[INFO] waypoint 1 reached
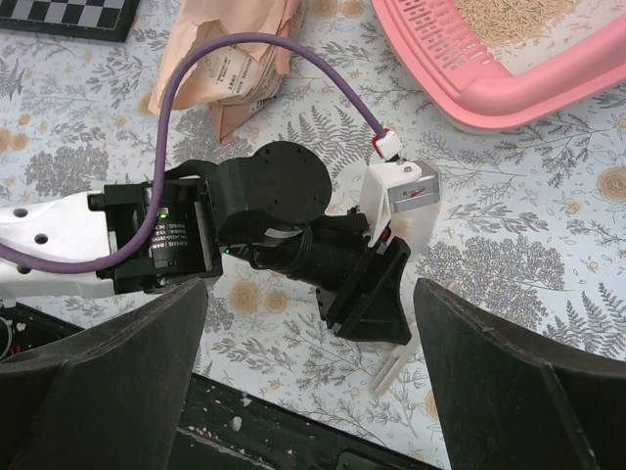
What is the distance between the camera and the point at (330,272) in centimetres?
31.5 cm
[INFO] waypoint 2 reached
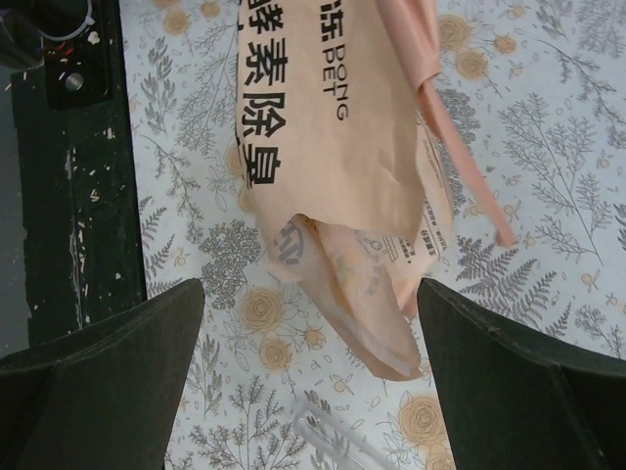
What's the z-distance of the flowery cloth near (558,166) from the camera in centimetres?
34.9 cm
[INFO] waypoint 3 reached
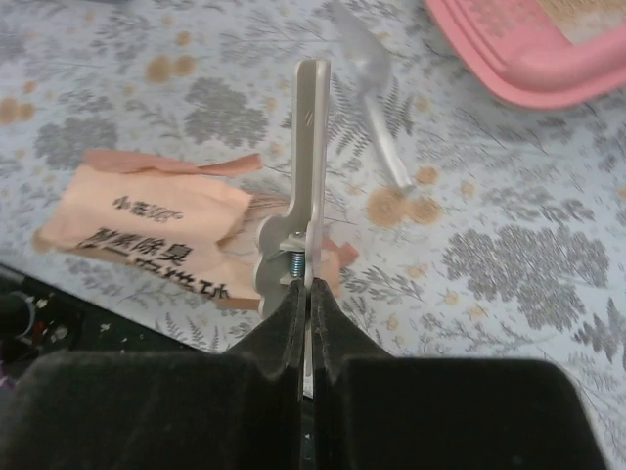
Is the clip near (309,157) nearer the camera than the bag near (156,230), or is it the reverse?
the clip
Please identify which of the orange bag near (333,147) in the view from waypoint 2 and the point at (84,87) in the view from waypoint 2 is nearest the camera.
the orange bag near (333,147) in the view from waypoint 2
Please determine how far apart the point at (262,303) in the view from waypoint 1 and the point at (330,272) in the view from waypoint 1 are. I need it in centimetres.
18.6 cm
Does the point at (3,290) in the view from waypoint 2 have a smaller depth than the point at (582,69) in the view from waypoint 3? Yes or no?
no
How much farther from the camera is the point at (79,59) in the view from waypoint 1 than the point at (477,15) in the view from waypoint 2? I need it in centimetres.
23.6 cm
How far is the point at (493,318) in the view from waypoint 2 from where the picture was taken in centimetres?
10.1 cm
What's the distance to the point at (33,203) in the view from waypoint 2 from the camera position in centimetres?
39.3 cm
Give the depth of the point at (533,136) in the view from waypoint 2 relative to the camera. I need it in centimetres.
35.5 cm
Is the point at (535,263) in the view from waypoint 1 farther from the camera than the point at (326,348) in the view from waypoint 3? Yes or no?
yes
